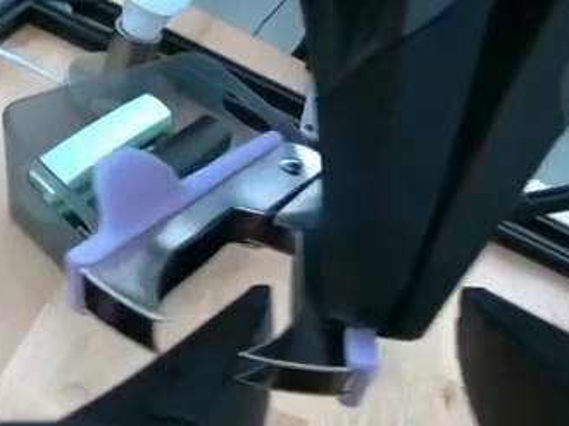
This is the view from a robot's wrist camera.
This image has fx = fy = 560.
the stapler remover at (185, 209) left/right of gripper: Left
